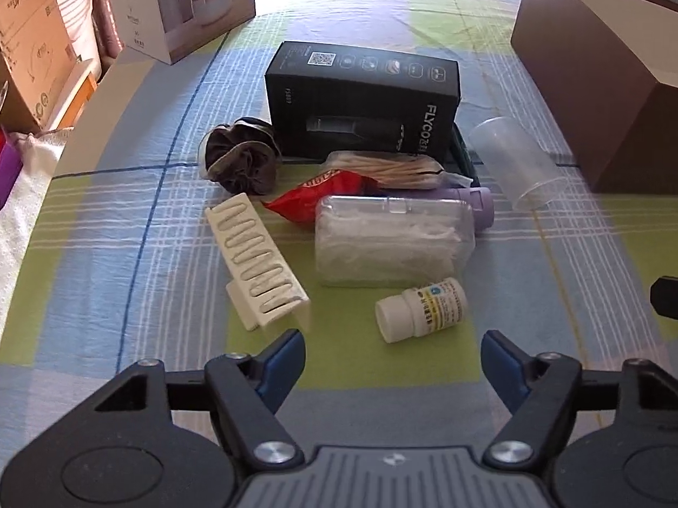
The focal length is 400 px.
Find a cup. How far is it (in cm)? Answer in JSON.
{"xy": [526, 173], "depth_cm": 27.5}
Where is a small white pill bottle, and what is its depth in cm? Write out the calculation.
Pixel: (439, 305)
Edge pixels: (378, 325), (465, 296)
Span in pixels = sqrt((465 - 378)^2 + (325 - 296)^2) = 92 px
Actual span ≈ 5.1 cm
Distance = focal length * actual span / span in pixels = 400 * 5.1 / 92 = 22.2 cm
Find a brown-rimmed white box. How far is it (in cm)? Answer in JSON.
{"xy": [661, 105], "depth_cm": 23.1}
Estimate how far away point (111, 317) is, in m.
0.21
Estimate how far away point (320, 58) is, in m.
0.25
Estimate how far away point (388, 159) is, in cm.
25.8
